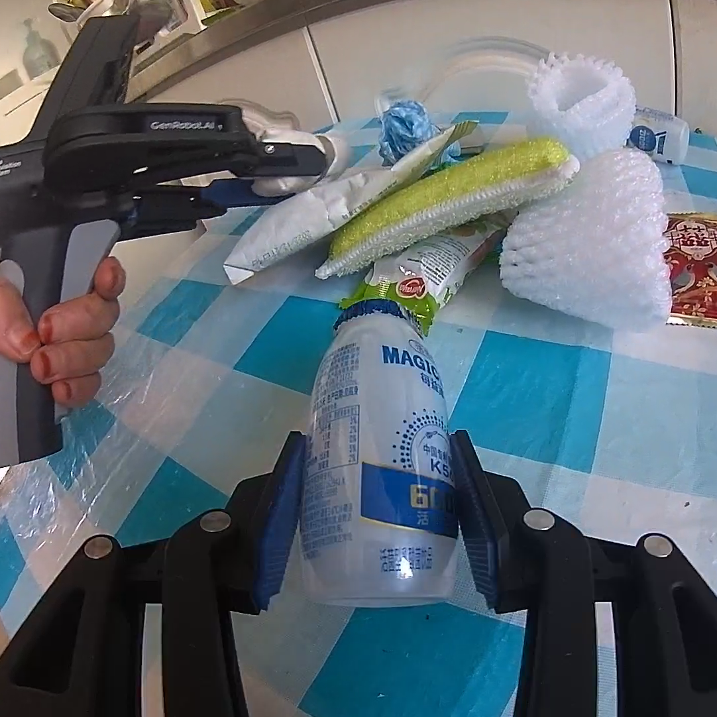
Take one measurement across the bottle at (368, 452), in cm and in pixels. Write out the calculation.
Real span ≈ 3.7 cm
Opposite edges: (307, 452), (448, 452)
Span in pixels = 448 - 307 = 141 px
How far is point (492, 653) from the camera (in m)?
0.09
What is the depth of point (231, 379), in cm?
19.4
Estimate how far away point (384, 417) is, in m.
0.10
